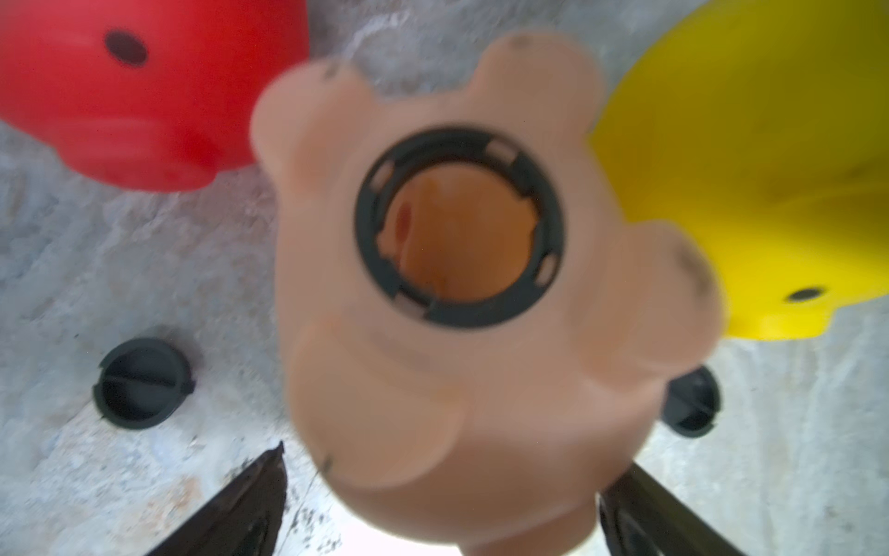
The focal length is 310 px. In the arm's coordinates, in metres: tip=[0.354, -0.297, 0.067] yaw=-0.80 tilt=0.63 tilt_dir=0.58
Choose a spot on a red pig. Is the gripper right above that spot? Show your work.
Red pig: at (134, 82)
Spot straight below the gripper: (438, 460)
Error right in the picture ≈ -0.078 m
Error up in the picture ≈ 0.094 m
Picture right, in the arm's axes = (cos(yaw), sin(yaw)) = (cos(-0.80), sin(-0.80)) = (0.697, -0.717)
Picture up, in the arm's axes = (-sin(yaw), cos(yaw)) = (0.717, 0.697)
Move = error right * picture right + error up * picture up = -0.078 * (0.697, -0.717) + 0.094 * (0.717, 0.697) = (0.013, 0.121) m
Target = tip + move = (0.354, -0.297) + (0.013, 0.121) = (0.367, -0.176) m
Distance to move = sqrt(0.013^2 + 0.121^2) = 0.122 m
Lined up (within 0.02 m)? 0.122 >= 0.02, so no
